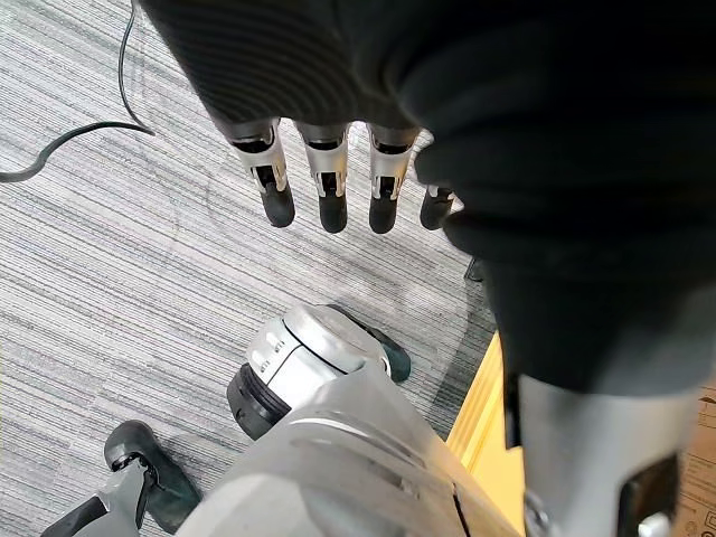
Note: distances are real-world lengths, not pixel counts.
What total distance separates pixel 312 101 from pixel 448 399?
56.0 cm

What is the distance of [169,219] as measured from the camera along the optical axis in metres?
0.528

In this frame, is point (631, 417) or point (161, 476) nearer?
point (631, 417)

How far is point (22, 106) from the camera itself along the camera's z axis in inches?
19.52

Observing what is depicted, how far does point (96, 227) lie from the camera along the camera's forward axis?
519mm

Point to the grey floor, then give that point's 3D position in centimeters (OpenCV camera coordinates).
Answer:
[122, 280], at (-38.0, 0.0, 52.2)

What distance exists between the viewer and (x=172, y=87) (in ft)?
1.736

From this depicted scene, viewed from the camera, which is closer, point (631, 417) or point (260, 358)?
point (631, 417)

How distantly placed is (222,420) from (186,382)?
0.083 metres

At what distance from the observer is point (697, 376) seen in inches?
1.92

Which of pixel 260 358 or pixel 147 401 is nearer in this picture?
pixel 260 358

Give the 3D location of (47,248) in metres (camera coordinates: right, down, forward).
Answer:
(-0.489, -0.048, 0.512)

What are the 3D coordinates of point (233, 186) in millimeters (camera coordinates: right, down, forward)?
(-216, -151, 541)

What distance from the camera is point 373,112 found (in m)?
0.085

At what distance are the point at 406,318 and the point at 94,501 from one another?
490mm

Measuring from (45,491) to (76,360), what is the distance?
0.203 meters

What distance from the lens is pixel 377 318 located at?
0.551 meters

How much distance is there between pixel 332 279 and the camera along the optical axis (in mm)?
547
